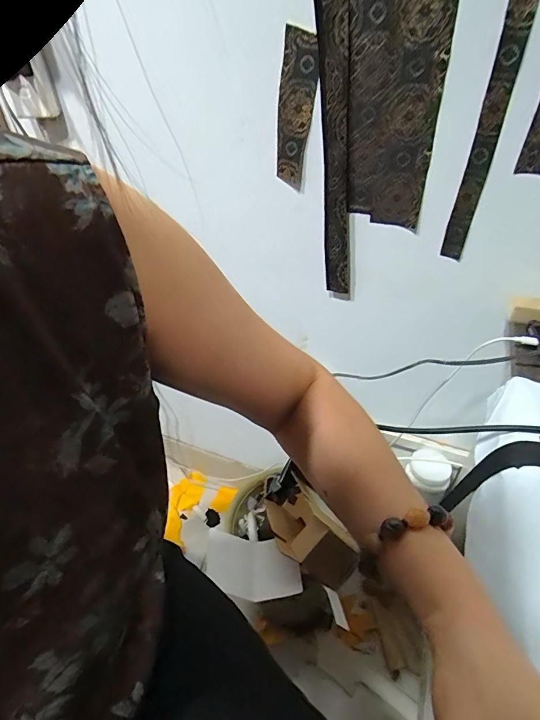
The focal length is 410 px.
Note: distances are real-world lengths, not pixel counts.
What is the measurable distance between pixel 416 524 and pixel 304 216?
1.551 ft

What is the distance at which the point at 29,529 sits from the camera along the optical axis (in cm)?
19.7

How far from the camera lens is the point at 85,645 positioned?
0.220 m

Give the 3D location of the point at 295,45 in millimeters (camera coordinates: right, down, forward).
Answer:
(30, -371, 483)

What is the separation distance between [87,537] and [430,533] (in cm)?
21.1

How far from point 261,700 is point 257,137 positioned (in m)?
0.686

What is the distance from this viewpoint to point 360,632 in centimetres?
87.5

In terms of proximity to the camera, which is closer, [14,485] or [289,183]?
[14,485]

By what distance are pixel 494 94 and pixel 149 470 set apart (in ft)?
1.660

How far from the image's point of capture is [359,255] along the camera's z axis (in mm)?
604

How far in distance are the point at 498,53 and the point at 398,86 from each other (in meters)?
0.100

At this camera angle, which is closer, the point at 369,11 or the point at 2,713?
the point at 2,713

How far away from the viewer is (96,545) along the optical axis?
0.739ft

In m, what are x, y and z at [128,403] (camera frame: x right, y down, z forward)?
(-0.080, 0.025, 0.232)

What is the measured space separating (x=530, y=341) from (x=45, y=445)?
50.1 cm

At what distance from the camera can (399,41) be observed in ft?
1.443

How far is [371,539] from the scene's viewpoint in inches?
10.92

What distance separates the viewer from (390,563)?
0.264 meters

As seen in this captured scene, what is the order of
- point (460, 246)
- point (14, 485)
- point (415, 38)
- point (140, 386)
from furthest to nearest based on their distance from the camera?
point (460, 246), point (415, 38), point (140, 386), point (14, 485)

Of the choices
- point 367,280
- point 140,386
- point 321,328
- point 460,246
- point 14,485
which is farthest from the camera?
point 321,328

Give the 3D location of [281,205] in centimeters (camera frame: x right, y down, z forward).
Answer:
(1.7, -23.7, 62.9)

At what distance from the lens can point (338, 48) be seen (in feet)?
1.527
